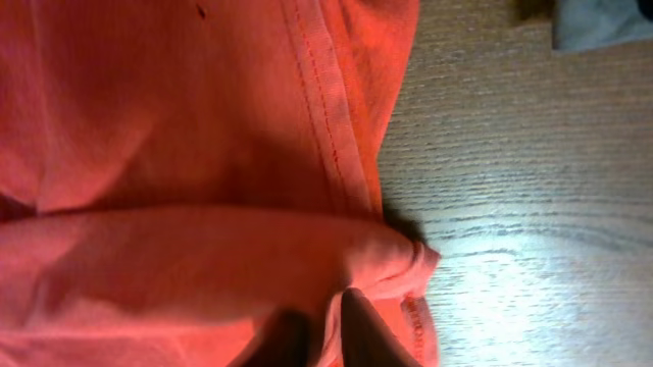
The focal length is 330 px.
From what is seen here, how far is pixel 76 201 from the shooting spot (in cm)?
13.4

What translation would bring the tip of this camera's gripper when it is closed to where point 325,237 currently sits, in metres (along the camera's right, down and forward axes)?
(0.001, -0.014, 0.035)

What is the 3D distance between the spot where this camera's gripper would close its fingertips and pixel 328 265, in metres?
0.032

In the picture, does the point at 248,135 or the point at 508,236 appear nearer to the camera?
the point at 248,135

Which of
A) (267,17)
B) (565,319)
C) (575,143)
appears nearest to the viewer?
(267,17)

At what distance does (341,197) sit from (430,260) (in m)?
0.053

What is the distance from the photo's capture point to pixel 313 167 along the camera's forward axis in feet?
0.432

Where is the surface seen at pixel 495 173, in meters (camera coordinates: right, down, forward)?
(0.074, -0.004, 0.142)

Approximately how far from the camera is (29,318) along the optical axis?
136mm

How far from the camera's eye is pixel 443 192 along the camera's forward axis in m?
0.146

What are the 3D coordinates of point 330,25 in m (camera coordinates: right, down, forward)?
(0.002, -0.055, 0.116)

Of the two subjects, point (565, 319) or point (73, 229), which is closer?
point (73, 229)

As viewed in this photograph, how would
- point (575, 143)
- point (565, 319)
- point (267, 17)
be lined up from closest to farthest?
point (267, 17) < point (575, 143) < point (565, 319)

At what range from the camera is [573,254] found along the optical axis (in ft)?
0.496

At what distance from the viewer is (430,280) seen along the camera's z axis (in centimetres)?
16.0

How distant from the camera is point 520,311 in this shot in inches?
6.38

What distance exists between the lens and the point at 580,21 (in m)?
0.097

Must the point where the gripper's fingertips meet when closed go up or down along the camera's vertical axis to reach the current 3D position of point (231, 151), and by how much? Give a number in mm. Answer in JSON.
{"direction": "up", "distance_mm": 47}

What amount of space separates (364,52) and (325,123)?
0.097 ft

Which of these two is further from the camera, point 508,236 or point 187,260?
point 508,236

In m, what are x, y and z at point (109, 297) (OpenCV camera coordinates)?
(-0.084, 0.045, 0.128)

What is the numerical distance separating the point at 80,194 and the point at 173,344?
0.081m

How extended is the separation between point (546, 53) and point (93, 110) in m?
0.174

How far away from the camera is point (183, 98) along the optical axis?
12.4 cm

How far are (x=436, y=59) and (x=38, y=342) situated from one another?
22.5 centimetres

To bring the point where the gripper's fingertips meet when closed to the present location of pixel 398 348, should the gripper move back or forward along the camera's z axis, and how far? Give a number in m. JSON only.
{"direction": "back", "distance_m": 0.033}

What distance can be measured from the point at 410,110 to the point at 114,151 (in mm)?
119
